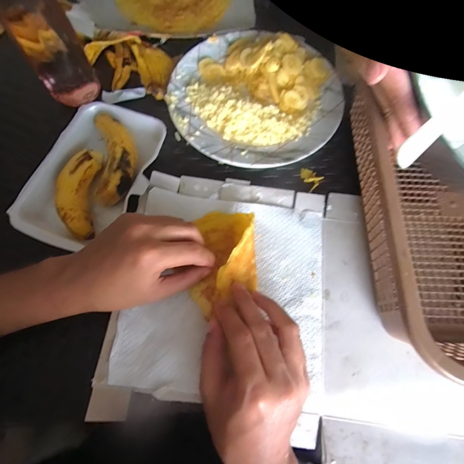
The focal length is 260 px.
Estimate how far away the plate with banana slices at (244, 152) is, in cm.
33.5
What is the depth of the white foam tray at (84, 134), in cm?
29.6
